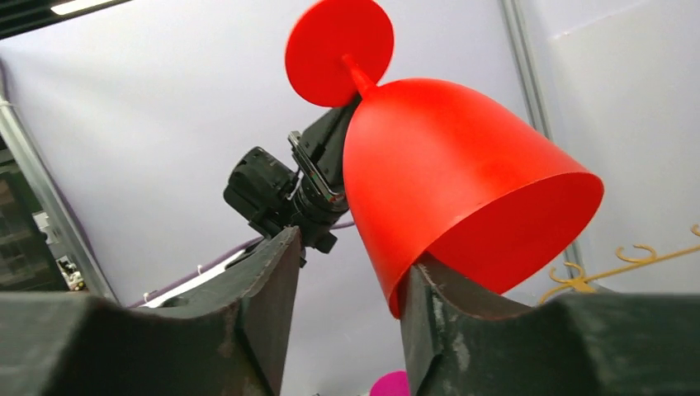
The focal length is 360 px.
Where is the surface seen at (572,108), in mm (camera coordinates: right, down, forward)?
(469, -193, 753)

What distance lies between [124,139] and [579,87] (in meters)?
0.922

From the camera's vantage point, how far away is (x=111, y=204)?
715mm

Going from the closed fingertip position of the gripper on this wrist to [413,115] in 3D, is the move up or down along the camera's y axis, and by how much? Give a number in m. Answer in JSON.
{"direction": "up", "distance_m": 0.050}

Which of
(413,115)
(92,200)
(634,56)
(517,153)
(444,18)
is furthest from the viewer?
(444,18)

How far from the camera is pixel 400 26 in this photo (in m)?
0.771

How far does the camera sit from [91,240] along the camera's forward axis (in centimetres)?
71.7

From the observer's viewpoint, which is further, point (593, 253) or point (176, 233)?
point (593, 253)

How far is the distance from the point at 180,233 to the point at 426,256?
74.4cm

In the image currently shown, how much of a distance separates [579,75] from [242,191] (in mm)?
698

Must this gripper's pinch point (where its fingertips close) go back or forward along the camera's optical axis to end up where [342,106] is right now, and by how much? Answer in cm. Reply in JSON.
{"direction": "forward", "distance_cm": 11.2}

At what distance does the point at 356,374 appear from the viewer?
0.860 metres

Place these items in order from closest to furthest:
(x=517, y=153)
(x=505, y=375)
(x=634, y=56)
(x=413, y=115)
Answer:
(x=505, y=375) < (x=517, y=153) < (x=413, y=115) < (x=634, y=56)

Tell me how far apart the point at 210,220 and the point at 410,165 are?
2.319 feet

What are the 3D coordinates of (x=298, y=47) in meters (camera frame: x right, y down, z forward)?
(-0.033, -0.093, 0.218)

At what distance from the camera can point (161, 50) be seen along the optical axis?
69.7cm

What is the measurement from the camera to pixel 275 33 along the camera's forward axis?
729 millimetres

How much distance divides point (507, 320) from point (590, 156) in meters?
0.875

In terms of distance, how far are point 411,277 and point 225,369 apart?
0.191 ft

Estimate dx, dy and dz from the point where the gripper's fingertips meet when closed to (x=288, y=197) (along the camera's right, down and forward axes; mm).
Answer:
(-66, -19, 240)

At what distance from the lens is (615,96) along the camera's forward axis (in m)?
0.651

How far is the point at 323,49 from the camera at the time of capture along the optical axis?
0.223m

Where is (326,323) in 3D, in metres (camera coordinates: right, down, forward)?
(-0.060, 0.290, 0.829)

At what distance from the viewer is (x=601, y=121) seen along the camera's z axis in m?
0.702

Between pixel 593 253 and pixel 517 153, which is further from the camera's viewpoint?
pixel 593 253

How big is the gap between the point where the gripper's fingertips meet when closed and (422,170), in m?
0.046

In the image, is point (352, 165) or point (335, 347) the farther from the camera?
point (335, 347)
